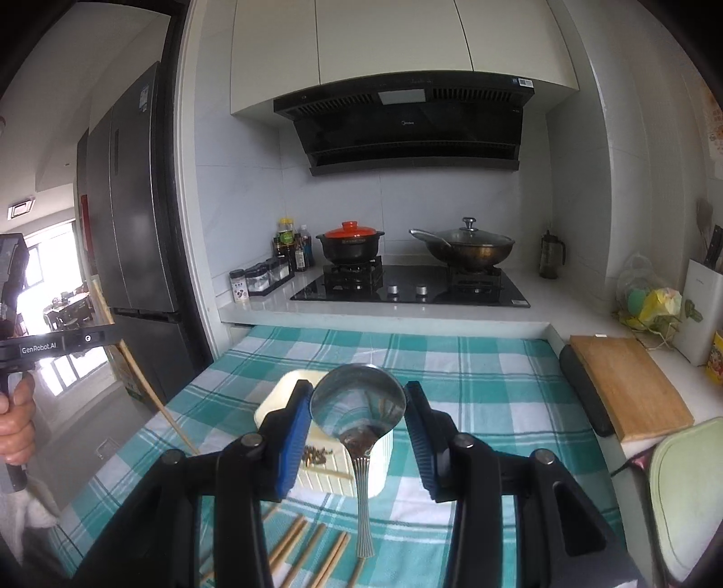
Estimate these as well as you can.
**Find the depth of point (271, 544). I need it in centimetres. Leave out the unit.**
25.1

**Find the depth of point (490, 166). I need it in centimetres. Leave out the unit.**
90.6

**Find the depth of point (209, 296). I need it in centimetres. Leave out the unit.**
85.0

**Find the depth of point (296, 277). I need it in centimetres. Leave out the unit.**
116.3

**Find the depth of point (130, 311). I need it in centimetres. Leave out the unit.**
104.2

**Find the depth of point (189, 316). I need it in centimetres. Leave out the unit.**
86.6

